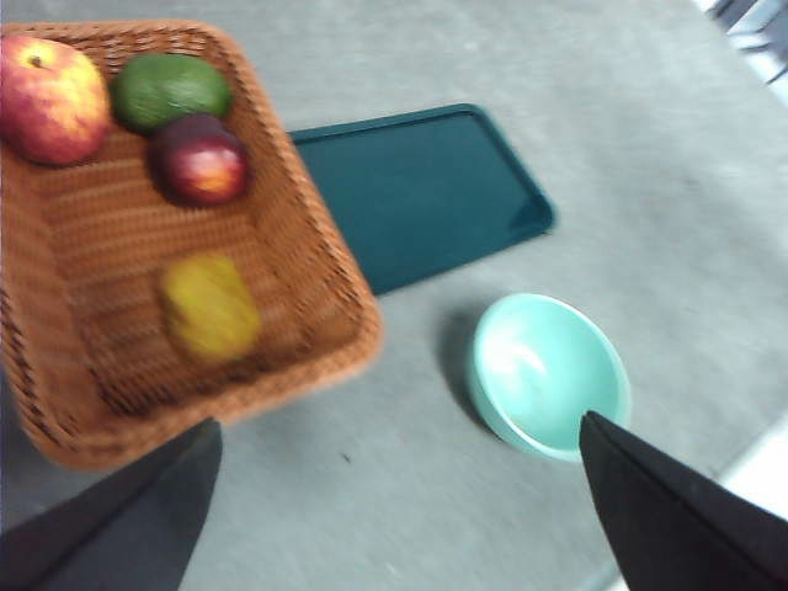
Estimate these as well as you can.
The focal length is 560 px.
2 cm of clearance, enough for the yellow-brown fruit? Return a boolean. False
would the green fruit at pixel (170, 90) be more than 3 cm across
Return a boolean. True
How far do you reckon the dark red fruit at pixel (200, 160) is from the yellow-brown fruit at pixel (209, 305)? Measure in centimetres. 10.4
how long the green fruit at pixel (170, 90) in real life
Measure in centimetres. 7.6
Who's closer to the camera, the apple or the bowl? apple
